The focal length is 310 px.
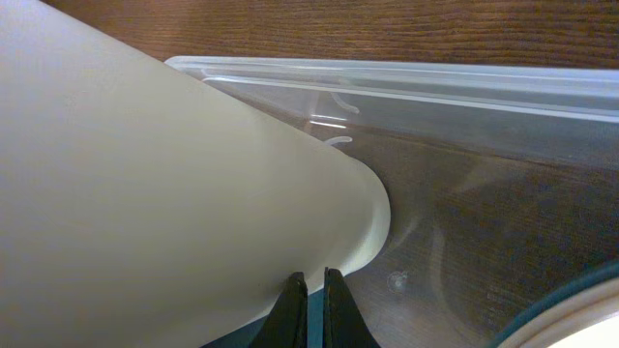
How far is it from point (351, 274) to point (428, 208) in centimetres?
6.2

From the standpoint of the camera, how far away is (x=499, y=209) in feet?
0.477

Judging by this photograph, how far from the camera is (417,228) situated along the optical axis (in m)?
0.168

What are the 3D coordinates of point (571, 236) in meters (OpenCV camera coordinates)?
(0.111, 0.027, 0.130)

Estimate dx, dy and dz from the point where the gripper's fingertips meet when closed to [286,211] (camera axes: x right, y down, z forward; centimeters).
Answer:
(-0.6, -2.3, -0.1)

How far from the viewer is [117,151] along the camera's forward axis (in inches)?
2.38

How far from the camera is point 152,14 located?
32.3 centimetres

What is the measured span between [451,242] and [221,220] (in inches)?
4.97

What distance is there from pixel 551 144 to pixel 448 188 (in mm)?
47

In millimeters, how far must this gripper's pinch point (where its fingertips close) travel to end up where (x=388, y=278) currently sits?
97

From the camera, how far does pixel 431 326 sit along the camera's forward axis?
16.3cm

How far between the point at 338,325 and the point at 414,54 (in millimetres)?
151

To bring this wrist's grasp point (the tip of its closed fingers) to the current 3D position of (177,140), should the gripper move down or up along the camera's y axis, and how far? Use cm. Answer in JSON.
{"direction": "up", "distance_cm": 4.2}

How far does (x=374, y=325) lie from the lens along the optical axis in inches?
7.14

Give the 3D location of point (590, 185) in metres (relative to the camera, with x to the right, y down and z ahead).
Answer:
(0.116, 0.005, 0.127)

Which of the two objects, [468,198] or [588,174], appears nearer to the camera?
[588,174]

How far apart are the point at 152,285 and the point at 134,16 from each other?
1.239ft

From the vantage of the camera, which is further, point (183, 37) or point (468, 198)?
point (183, 37)

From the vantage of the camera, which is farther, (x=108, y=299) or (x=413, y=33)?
(x=413, y=33)

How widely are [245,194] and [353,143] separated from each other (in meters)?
0.119

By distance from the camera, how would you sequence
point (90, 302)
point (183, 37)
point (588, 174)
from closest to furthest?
1. point (90, 302)
2. point (588, 174)
3. point (183, 37)

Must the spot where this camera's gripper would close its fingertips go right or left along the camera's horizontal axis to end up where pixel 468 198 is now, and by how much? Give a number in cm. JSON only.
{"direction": "right", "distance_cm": 8.0}

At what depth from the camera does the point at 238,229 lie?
0.261ft

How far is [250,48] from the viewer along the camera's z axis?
0.786 feet

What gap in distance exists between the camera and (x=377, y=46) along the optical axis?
181mm

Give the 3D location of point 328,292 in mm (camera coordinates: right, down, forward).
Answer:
(5, 30, 78)

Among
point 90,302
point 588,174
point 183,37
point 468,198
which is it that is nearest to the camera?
point 90,302
